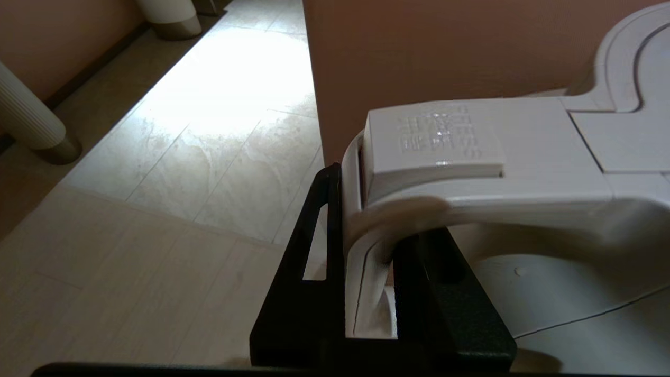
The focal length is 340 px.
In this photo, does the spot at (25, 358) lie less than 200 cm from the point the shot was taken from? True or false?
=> true
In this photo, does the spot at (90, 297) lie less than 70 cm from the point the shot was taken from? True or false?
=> false
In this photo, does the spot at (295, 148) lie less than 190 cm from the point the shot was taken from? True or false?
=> true
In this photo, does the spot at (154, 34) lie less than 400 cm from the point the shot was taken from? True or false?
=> true
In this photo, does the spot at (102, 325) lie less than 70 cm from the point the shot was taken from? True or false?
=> false
